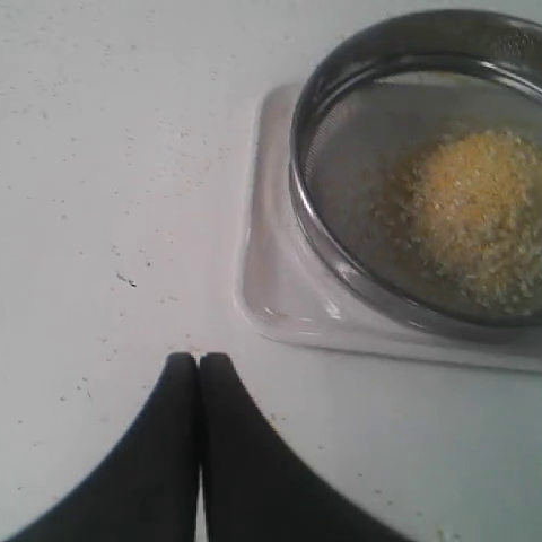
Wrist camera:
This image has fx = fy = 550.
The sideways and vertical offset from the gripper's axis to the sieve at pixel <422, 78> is 161 millimeters to the right and 44 millimeters up.
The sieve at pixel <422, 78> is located 348 millimeters from the end effector's fingertips.
